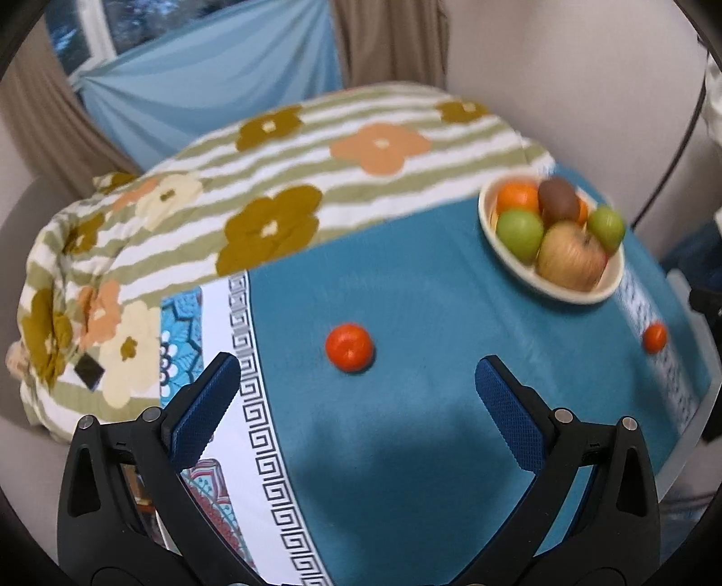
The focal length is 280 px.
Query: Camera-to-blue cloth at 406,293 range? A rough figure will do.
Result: 0.26 metres
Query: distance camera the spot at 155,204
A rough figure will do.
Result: 0.71 metres
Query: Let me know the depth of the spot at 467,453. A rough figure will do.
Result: 0.17 metres
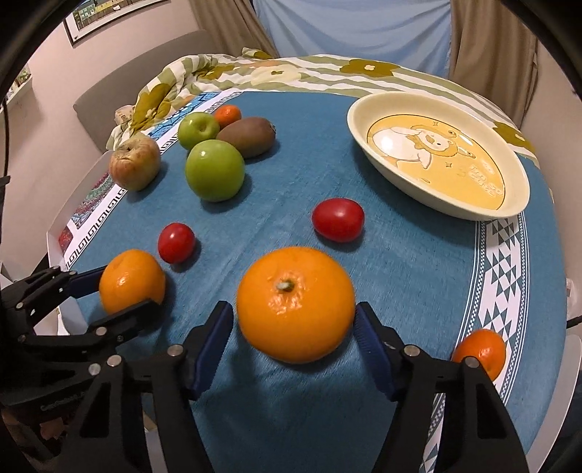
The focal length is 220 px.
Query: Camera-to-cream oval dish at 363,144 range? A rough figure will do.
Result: 0.15 metres
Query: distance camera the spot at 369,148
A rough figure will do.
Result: 0.15 metres
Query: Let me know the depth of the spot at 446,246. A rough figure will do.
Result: 0.14 metres
